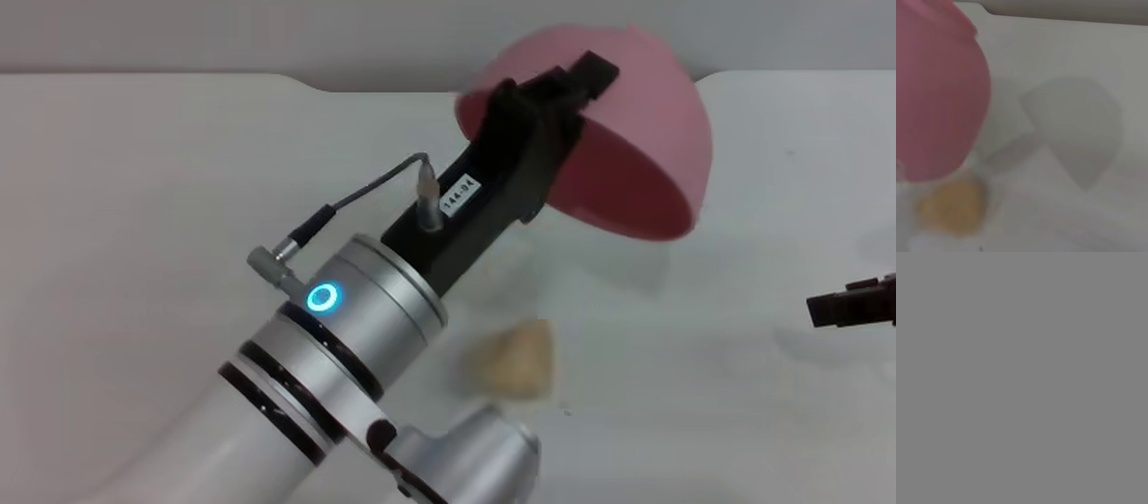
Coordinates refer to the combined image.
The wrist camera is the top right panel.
Input: 2.5 centimeters of clearance, enough for the pastry at column 952, row 205?
Output: No
